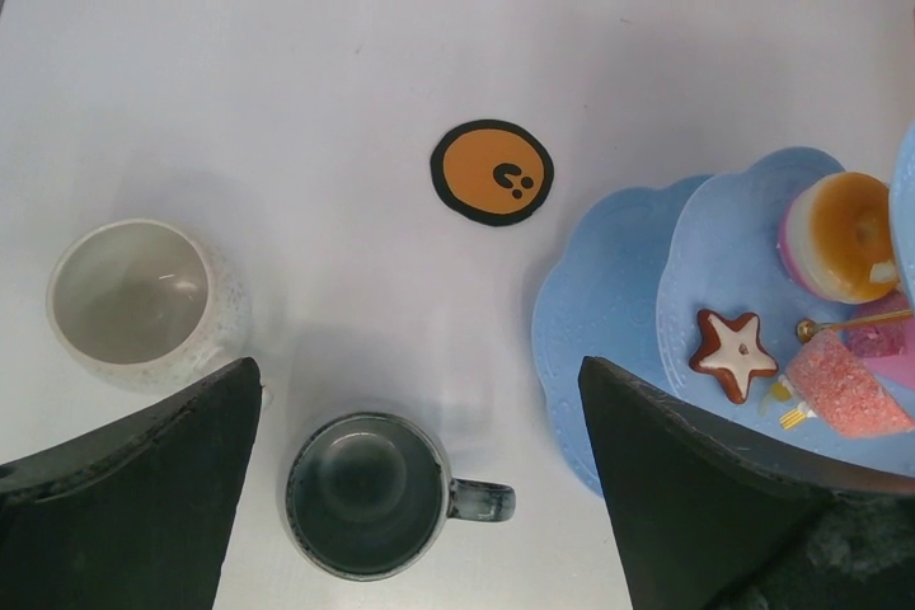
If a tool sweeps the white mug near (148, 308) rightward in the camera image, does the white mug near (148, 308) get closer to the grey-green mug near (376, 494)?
Yes.
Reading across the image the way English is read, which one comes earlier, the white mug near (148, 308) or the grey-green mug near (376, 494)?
The white mug.
